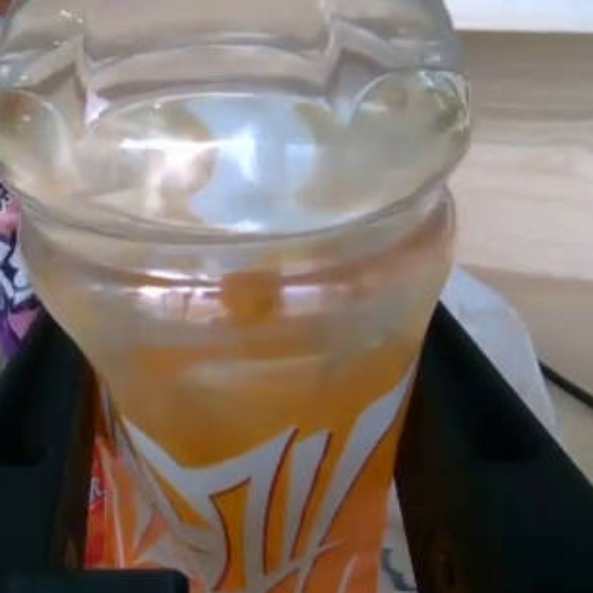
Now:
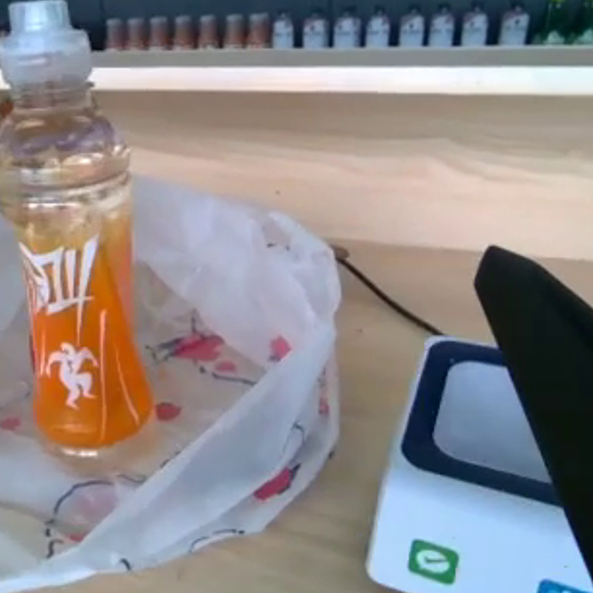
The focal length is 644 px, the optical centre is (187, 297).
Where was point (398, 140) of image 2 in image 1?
[537, 120]
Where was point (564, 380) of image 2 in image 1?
on the gripper
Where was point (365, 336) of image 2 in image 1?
hidden
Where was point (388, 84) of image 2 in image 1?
[592, 20]
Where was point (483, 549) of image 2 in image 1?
out of view
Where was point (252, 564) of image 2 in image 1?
out of view
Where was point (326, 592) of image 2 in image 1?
out of view
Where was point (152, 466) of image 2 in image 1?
out of view
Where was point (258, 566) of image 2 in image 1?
out of view
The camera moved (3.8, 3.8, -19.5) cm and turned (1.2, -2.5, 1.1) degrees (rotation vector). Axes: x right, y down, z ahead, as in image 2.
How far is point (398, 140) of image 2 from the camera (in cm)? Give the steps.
Match in image 1: (537, 120)
Lens distortion: small
Corrected for the turn = (537, 120) rotated by (-1.2, 2.5, -1.1) degrees = (569, 123)
Parallax in x = 569 - 398 = 171 px
Pixels from centre = 569 - 187 = 382 px
Depth = (focal length * move right - pixels from centre * move ahead) / parallax = (644 * 3.8 - 382 * (-19.5)) / 171 = (2447.2 - (-7449)) / 171 = 9896.2 / 171 = 57.9 cm
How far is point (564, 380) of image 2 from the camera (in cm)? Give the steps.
Match in image 1: it moves with the camera, so can't triangulate
Depth ~ 9.3 cm
